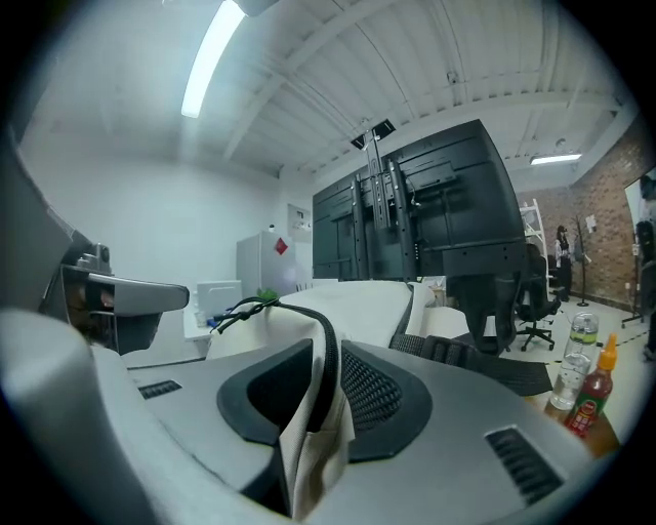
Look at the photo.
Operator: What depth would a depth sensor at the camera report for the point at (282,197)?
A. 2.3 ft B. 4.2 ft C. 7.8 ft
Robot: C
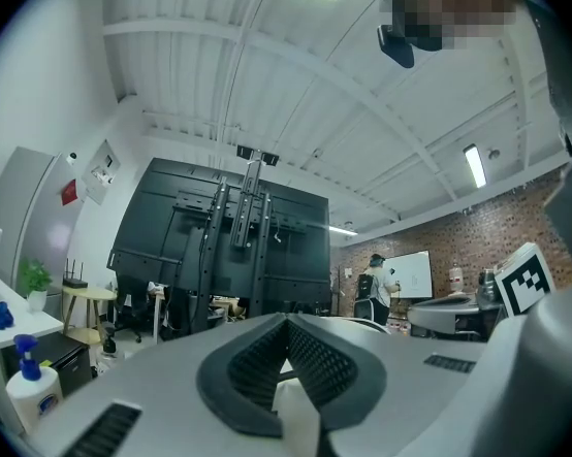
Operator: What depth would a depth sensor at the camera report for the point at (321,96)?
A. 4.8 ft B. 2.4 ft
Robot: A
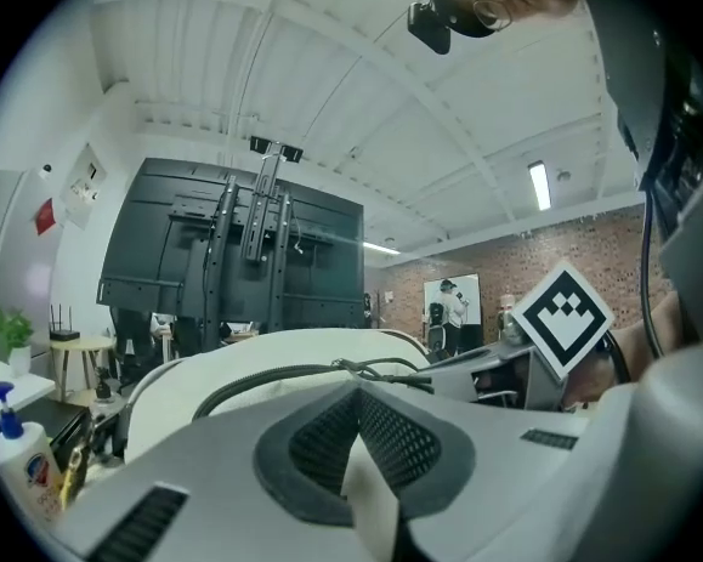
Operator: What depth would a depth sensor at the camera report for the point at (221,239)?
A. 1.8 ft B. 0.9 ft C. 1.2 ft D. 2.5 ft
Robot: A
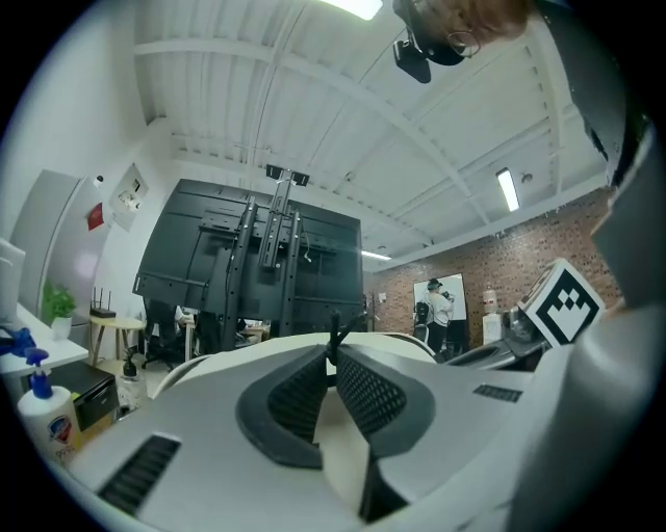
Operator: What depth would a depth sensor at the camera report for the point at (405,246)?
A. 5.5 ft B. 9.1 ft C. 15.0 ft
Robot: C
